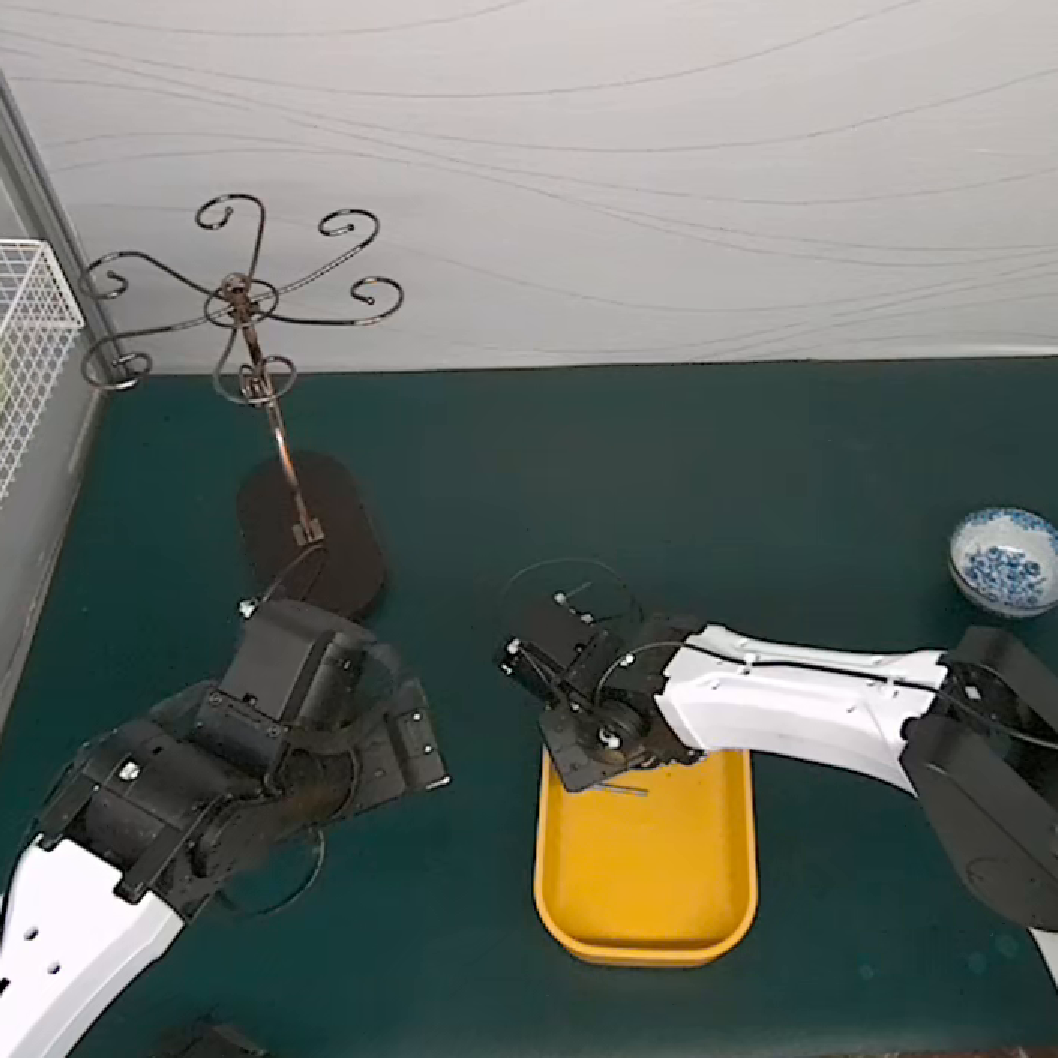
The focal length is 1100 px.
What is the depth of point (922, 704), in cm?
55.0
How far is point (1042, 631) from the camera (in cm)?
102.0
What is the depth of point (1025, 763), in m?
0.562
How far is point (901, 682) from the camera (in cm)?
56.6
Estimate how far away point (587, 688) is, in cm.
74.0
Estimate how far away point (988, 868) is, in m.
0.532
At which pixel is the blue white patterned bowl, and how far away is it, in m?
(1015, 563), 1.059 m
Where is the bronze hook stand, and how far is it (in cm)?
(312, 536), 107.2 cm
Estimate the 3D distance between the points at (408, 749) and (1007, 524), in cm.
64.0
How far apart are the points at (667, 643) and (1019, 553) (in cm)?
51.4
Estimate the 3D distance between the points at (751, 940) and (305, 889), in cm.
33.3
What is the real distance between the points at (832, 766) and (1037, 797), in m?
0.118
